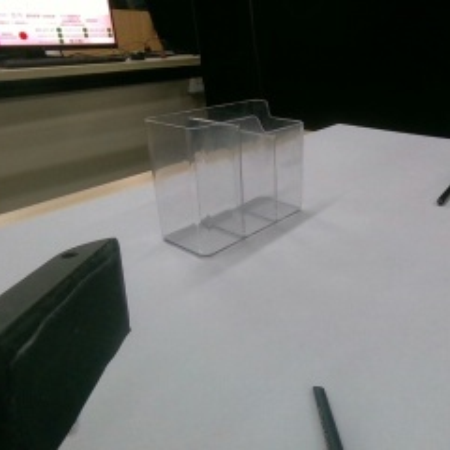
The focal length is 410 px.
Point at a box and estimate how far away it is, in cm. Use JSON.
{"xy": [225, 173], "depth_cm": 30.5}
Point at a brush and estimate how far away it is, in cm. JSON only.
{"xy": [327, 419], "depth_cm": 17.7}
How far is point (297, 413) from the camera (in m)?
0.19
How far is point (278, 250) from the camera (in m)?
0.33
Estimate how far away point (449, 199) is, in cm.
42.3
